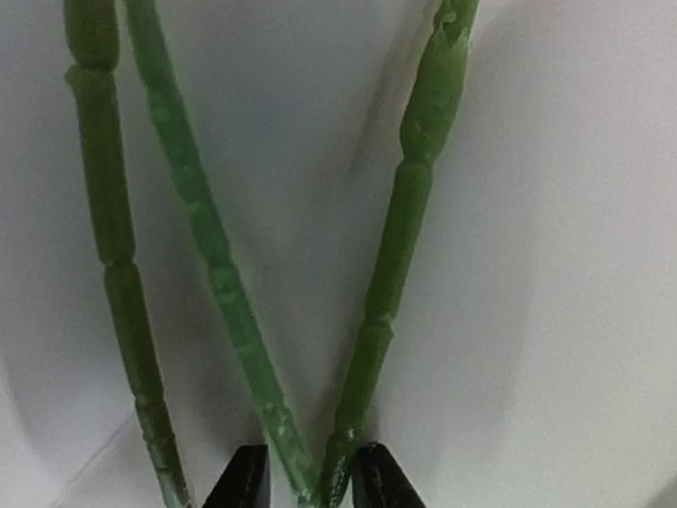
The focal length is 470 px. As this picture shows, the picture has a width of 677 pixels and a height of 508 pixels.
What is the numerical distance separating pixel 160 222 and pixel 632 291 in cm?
10.1

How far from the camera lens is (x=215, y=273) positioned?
0.09 meters

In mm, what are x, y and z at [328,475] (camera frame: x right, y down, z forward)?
(-2, 49, 97)

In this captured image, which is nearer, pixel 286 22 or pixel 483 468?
pixel 286 22

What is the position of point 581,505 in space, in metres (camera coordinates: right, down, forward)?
(0.069, 0.071, 0.109)

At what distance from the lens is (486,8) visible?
0.252 feet

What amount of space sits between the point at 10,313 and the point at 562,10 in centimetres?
12.8

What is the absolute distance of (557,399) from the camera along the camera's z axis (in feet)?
0.32

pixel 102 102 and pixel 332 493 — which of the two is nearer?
pixel 102 102

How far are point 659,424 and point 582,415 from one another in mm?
31

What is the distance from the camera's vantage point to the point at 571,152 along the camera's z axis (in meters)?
0.09

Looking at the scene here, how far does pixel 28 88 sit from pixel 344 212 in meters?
0.07

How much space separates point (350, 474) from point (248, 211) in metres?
0.06

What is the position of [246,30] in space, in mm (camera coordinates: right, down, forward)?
(-16, -38, 74)

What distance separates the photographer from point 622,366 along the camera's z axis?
0.10 m

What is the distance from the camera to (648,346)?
0.322 ft

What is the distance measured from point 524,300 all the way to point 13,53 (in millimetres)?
113

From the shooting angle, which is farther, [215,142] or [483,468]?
[483,468]

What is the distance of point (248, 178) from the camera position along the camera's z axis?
3.18 inches

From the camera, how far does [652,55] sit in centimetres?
8.1

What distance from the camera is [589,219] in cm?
8.9
